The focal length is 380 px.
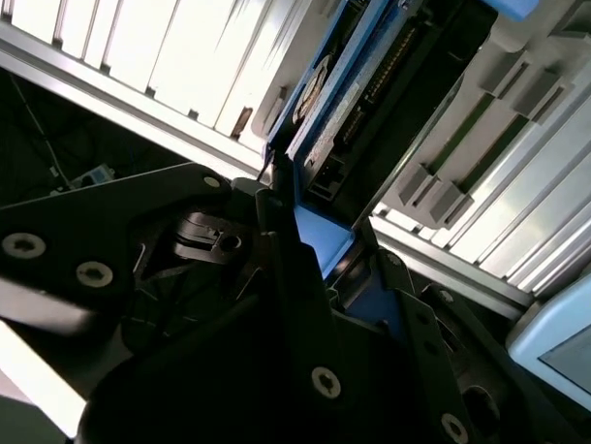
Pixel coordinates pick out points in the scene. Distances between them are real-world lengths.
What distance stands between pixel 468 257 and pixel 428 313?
13.19 inches

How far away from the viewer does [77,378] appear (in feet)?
0.195

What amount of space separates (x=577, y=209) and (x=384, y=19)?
354 mm

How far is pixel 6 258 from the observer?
0.198ft

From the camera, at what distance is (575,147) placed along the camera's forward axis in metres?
0.342

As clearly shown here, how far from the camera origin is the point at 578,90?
31.7cm

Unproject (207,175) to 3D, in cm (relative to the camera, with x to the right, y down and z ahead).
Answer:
(-2.5, -1.3, 11.0)

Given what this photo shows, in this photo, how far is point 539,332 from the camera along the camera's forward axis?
15.73 inches

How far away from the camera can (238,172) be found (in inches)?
14.07

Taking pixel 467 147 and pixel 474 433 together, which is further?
pixel 467 147

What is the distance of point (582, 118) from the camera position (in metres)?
0.329

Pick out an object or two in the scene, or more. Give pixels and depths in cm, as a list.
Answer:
- disk (368, 99): 12.1 cm

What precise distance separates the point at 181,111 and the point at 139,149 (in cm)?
95.9

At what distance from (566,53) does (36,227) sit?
36.1cm

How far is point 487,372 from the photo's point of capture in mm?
98

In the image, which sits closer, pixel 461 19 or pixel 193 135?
pixel 461 19

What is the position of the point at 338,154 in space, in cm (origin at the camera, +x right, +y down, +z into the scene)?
(1.4, -2.2, 12.6)

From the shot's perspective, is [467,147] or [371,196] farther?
[467,147]
